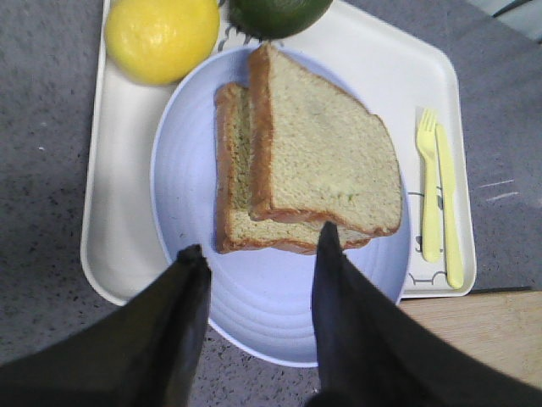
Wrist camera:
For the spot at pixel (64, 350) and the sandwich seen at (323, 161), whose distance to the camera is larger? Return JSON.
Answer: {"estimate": "sandwich seen at (323, 161)"}
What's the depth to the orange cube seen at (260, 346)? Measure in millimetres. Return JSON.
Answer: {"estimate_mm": null}
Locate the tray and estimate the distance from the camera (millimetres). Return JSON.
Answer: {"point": [118, 194], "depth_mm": 257}
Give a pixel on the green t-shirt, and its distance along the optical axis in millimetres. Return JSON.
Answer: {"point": null, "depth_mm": null}
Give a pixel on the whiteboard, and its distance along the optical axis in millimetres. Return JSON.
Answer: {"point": null, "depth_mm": null}
